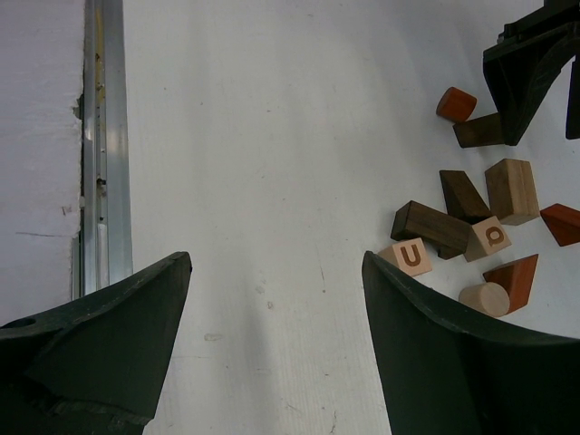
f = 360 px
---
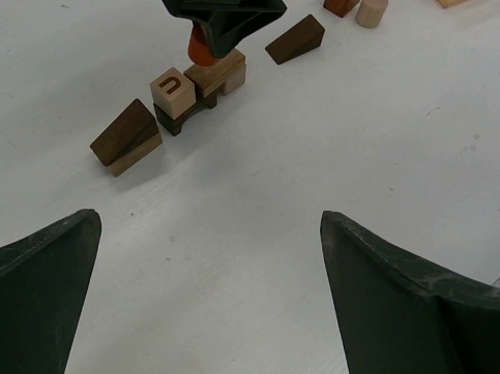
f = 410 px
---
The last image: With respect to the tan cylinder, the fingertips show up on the left side of the frame.
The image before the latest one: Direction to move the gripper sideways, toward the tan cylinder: right.
